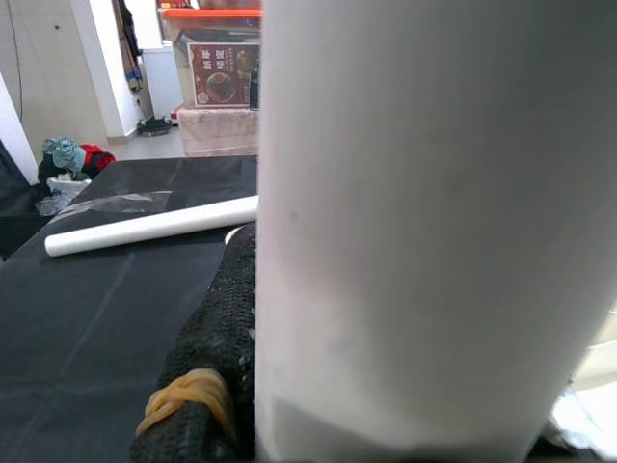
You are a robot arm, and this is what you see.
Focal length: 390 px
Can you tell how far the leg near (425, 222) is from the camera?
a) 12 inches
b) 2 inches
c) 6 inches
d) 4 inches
b
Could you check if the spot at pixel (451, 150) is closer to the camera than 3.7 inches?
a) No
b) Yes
b
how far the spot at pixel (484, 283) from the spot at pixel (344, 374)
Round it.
1 inch
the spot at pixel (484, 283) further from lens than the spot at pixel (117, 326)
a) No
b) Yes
a
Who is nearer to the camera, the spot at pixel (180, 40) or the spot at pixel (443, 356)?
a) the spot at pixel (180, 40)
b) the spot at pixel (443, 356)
b
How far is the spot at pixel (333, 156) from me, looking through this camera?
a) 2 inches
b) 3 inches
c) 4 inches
a
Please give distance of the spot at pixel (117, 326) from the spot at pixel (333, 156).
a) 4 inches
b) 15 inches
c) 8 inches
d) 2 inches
b
